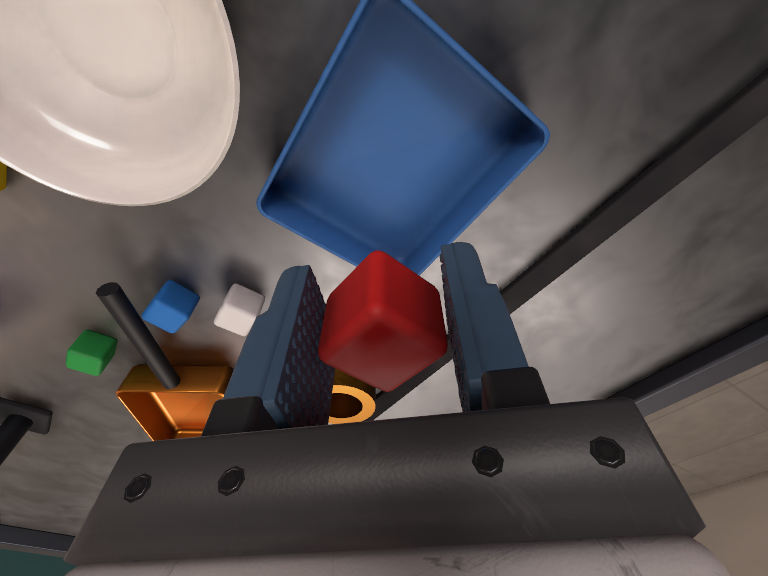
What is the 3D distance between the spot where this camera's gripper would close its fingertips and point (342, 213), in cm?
15.1

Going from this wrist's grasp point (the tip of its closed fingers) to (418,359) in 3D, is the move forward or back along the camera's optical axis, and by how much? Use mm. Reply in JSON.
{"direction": "back", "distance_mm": 24}

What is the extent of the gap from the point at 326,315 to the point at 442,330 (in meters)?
0.037

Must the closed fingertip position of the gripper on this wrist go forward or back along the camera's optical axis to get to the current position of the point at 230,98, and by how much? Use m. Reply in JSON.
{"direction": "forward", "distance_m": 0.047}

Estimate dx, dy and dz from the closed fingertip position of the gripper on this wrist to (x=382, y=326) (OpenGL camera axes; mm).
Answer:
(0, -7, 33)

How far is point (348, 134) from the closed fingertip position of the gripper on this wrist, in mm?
143

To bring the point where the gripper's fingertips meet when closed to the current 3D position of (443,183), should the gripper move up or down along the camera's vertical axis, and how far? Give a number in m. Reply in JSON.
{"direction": "up", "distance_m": 0.075}

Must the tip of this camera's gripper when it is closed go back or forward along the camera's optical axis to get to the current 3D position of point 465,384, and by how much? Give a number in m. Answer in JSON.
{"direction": "back", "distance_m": 0.049}

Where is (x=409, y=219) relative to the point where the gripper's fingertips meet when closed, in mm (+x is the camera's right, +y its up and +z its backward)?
(19, 54, -139)

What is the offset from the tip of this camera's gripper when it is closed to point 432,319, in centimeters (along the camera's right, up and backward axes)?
(1.4, -0.6, 2.2)

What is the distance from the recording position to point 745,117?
0.719 feet

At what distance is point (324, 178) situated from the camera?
9.85 inches

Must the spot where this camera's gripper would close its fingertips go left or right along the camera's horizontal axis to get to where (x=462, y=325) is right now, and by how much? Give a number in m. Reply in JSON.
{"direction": "right", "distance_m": 0.019}

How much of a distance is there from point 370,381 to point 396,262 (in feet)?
0.125

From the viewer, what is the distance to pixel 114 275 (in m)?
0.310

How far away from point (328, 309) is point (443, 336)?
0.038 metres

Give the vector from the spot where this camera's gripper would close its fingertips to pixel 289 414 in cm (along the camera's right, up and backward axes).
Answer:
(-2.3, -2.8, 4.2)

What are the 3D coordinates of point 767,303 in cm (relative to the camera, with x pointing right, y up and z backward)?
(34.3, -1.4, -32.8)

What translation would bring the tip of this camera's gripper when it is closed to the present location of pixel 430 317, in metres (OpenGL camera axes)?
(0.014, -0.006, 0.022)

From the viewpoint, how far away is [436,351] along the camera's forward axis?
0.345ft
